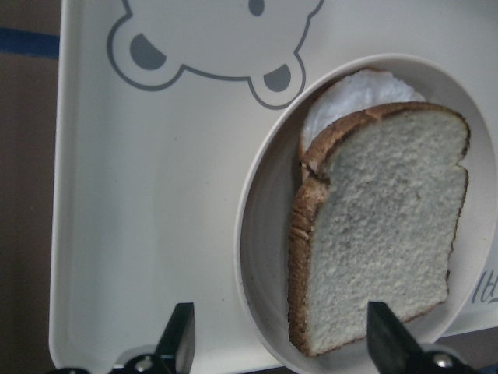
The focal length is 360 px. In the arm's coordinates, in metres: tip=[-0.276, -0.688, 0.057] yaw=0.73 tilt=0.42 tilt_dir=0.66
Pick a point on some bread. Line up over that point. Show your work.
Bread: at (379, 200)
Going straight down, the gripper lands at: (234, 275)
Offset right in the picture ~ 0.066 m
Offset up in the picture ~ 0.045 m
Picture right, in the arm's axes = (cos(yaw), sin(yaw)) = (cos(0.73), sin(0.73)) = (0.745, 0.667)
Picture up, in the arm's axes = (-sin(yaw), cos(yaw)) = (-0.667, 0.745)
Move = offset right * picture right + offset up * picture up = 0.066 * (0.745, 0.667) + 0.045 * (-0.667, 0.745) = (0.019, 0.078) m
Target = tip + move = (-0.276, -0.688) + (0.019, 0.078) = (-0.257, -0.610) m
Distance to move = sqrt(0.019**2 + 0.078**2) = 0.080 m
Lined up before moving (within 0.02 m)? 0.080 >= 0.02, so no
